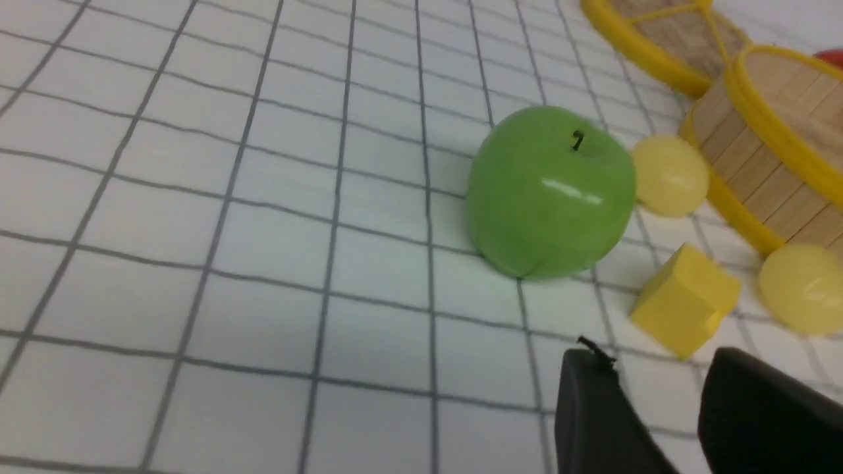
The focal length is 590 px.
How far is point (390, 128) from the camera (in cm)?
34.1
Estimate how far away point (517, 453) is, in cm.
23.1
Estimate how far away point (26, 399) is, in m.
0.182
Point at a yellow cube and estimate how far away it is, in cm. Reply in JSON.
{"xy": [685, 299], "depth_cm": 28.7}
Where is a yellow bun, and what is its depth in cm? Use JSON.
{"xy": [800, 287], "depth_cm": 34.1}
